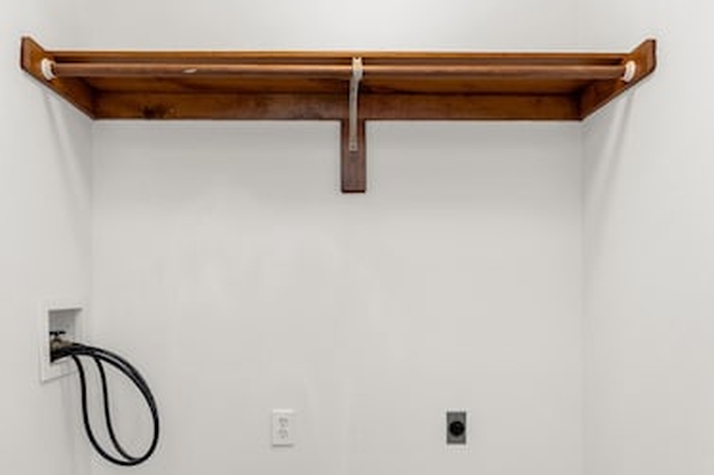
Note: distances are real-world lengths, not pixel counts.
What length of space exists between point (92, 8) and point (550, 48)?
1443 millimetres

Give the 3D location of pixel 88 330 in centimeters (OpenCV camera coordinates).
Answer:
(-82, 29, 222)

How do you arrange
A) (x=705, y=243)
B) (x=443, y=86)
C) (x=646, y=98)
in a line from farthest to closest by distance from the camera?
1. (x=443, y=86)
2. (x=646, y=98)
3. (x=705, y=243)

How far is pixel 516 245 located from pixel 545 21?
28.2 inches

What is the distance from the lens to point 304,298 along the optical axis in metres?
2.27

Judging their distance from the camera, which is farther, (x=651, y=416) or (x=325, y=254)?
(x=325, y=254)

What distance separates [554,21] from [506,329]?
3.24ft

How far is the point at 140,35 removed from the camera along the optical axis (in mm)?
2323

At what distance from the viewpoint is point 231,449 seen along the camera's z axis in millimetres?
2242

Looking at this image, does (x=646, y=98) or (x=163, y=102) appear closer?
(x=646, y=98)

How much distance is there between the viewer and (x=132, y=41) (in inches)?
91.3

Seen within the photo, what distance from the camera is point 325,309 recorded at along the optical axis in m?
2.27

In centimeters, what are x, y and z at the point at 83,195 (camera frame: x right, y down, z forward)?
(-82, -12, 219)

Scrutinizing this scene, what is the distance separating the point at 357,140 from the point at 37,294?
1027 mm

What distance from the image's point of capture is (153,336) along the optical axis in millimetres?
2254

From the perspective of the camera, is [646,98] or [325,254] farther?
[325,254]

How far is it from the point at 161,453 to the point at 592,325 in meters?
1.40

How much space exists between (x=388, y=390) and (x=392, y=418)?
0.09 meters

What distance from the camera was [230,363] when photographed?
2.26 metres

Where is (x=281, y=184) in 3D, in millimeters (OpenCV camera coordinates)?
(-236, -164, 2292)

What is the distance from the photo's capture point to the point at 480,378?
227 centimetres

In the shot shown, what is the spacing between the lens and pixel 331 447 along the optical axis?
2.25 metres

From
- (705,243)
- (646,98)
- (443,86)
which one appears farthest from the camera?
(443,86)
